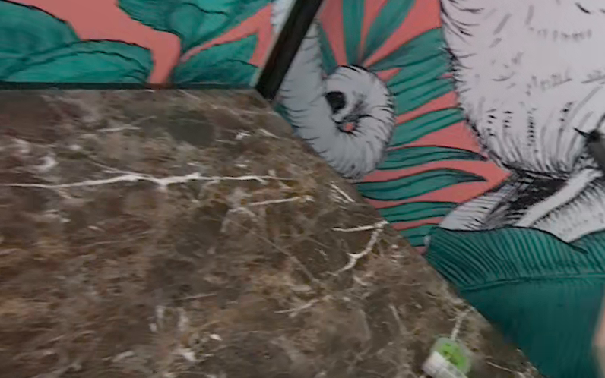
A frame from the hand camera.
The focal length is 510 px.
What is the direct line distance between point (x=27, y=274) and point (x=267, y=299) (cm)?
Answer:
~19.2 cm
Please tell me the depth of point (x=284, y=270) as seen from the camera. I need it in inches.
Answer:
The depth is 23.1 in.
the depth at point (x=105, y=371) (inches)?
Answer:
Looks like 16.6 in.
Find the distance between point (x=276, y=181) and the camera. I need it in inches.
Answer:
Looks like 28.2 in.
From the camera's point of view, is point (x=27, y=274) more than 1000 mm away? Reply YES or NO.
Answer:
NO
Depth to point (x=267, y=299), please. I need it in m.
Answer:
Roughly 0.544 m.
